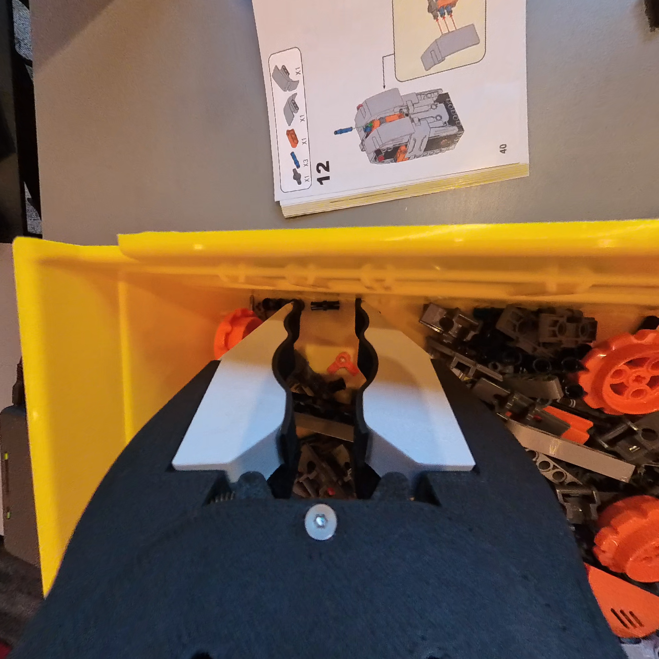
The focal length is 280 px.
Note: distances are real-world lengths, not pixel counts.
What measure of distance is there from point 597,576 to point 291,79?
272 mm

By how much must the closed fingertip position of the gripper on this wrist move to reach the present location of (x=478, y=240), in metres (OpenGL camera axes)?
(0.027, 0.002, 0.104)

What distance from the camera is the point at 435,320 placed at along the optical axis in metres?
0.137

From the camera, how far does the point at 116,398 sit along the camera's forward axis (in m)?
0.101

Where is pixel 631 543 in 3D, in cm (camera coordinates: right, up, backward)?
(11.6, -8.2, -10.6)

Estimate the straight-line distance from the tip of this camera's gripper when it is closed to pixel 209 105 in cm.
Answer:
13.9

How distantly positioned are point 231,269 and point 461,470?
0.078 metres

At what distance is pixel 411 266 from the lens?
0.064m

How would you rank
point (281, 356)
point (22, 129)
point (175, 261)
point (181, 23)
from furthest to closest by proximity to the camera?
point (22, 129)
point (181, 23)
point (281, 356)
point (175, 261)

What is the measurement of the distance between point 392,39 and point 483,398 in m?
0.181

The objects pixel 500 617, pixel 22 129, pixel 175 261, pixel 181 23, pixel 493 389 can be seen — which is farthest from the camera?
pixel 22 129

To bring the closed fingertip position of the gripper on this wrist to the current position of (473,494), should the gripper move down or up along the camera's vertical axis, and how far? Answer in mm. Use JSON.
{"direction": "down", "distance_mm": 49}

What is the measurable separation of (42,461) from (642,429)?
0.225m

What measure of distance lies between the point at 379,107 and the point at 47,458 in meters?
0.198

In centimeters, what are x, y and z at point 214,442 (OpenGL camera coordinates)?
(-2.8, -2.8, -6.8)

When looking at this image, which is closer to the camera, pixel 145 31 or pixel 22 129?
pixel 145 31

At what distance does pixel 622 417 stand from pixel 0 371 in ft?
1.400

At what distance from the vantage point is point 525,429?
11.5 cm

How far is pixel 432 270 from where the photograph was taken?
0.217 feet

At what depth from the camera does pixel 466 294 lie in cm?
9.4

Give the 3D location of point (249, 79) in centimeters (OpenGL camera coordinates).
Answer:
(-4.6, 14.2, -15.7)

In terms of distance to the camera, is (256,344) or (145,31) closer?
(256,344)

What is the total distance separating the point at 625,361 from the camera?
11.1 cm

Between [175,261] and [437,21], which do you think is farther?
[437,21]

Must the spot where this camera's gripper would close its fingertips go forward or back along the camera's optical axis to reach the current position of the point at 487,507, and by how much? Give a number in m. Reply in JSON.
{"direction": "back", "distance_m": 0.097}

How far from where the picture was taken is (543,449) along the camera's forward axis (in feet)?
0.375

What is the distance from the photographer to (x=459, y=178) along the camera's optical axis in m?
0.138
